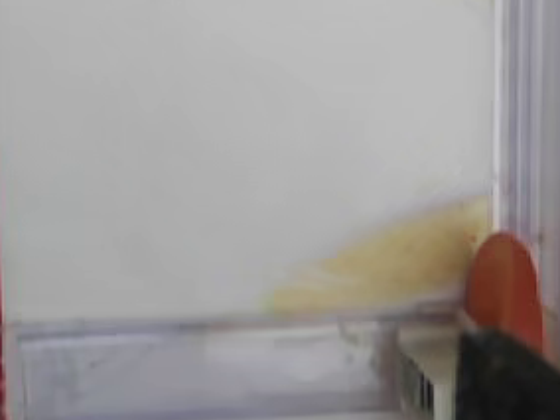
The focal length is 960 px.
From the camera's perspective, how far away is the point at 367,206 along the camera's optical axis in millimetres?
299

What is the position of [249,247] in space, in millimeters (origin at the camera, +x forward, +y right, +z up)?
(299, -10, -12)

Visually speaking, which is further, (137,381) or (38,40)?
(137,381)

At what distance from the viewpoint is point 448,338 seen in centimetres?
29.6

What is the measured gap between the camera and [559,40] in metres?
0.292

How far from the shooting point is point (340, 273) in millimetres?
303

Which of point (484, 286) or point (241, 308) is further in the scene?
point (241, 308)

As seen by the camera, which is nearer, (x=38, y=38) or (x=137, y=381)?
(x=38, y=38)

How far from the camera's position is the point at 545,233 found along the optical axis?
304 millimetres

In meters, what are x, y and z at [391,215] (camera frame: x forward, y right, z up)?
(0.301, 0.034, -0.002)

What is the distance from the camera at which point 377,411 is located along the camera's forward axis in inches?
12.38

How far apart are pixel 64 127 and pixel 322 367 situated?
0.111 metres

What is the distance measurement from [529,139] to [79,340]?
0.497 feet

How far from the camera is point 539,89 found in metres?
0.295

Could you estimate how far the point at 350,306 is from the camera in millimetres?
306

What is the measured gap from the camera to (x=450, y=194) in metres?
0.301

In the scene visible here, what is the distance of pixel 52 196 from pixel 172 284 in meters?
0.046

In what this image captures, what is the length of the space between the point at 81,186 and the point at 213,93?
4.9cm

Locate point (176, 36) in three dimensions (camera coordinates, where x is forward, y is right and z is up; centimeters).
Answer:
(28.3, -3.1, 5.1)

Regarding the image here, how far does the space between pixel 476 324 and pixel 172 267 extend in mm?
92
